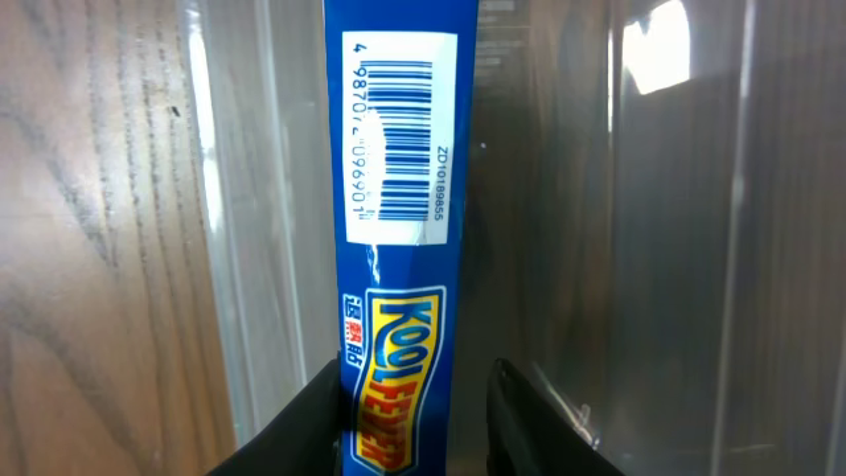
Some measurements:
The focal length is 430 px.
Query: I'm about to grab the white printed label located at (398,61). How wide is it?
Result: 1.8 cm.
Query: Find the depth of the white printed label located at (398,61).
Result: 6.8 cm.
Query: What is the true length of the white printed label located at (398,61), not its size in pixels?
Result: 3.4 cm.
